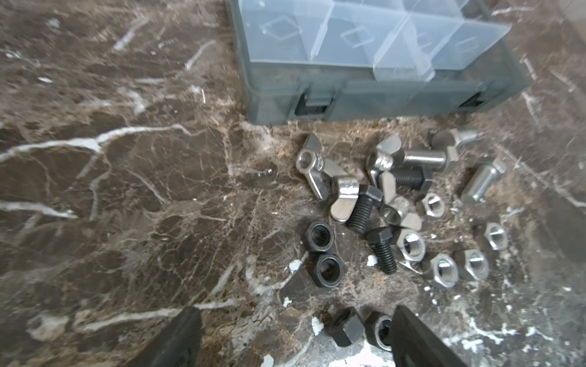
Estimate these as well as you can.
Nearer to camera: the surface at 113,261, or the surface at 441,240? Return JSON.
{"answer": "surface at 113,261"}
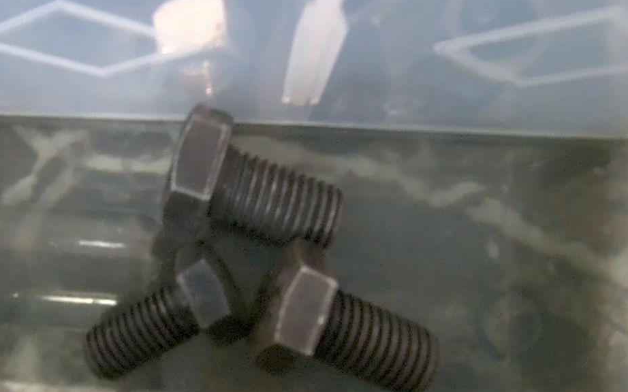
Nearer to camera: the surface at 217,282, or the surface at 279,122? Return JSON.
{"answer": "surface at 217,282"}
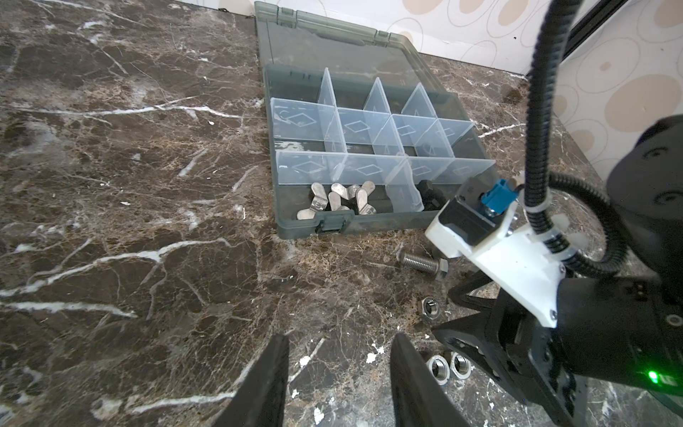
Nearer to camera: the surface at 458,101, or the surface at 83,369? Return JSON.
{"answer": "surface at 83,369"}
